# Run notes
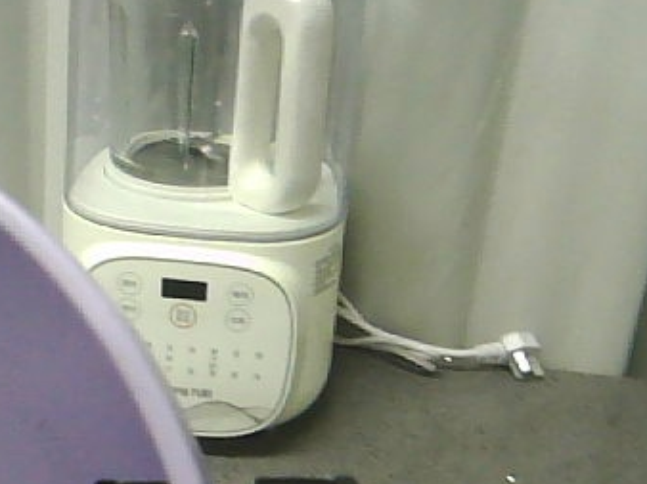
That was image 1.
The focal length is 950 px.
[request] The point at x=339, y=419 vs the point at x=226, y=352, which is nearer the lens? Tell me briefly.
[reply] It's the point at x=226, y=352.
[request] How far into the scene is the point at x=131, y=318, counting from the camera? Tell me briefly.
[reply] The camera is 61.6 cm from the point at x=131, y=318.
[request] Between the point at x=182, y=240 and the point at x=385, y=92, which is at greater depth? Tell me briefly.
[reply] The point at x=385, y=92 is the more distant one.
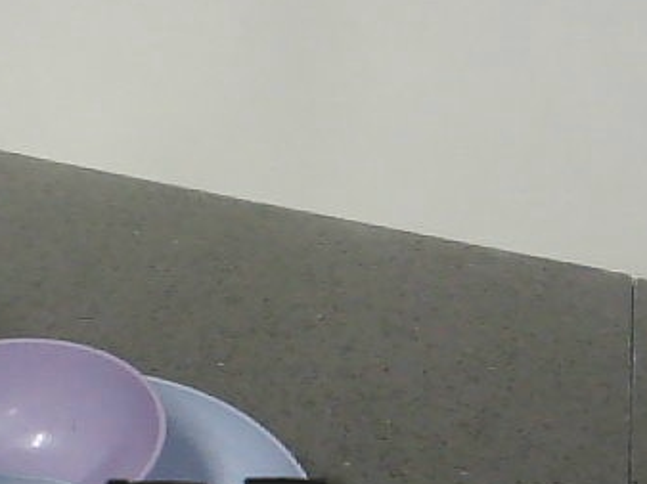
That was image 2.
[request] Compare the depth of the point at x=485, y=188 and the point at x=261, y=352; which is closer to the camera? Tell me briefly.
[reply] It's the point at x=261, y=352.
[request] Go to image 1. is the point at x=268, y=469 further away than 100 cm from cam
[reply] no
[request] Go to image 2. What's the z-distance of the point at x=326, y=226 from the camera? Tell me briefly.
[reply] That's 70.2 cm.
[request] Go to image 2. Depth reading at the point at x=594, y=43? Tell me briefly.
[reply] That's 62.4 cm.
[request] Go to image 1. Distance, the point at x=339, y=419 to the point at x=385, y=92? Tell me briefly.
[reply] Looks like 25.6 cm.
